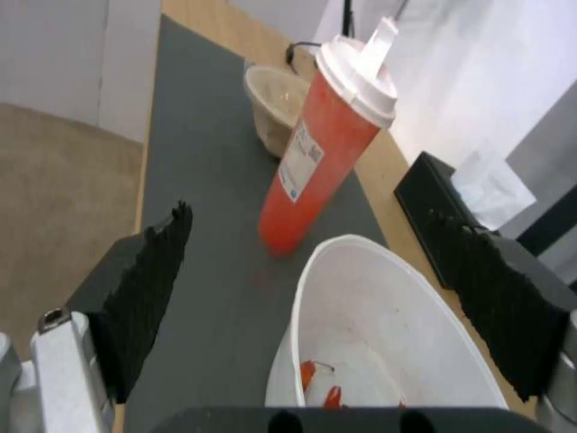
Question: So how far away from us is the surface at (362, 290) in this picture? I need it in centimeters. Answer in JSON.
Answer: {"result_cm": 32.2}

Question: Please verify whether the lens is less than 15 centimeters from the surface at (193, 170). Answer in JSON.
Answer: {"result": false}

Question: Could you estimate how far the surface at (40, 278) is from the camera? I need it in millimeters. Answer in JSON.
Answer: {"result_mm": 890}

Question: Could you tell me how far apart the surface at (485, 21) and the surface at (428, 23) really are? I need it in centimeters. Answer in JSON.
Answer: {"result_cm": 18.0}

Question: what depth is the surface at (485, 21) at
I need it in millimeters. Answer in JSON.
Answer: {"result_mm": 711}

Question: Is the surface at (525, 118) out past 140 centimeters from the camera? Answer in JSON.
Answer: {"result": false}

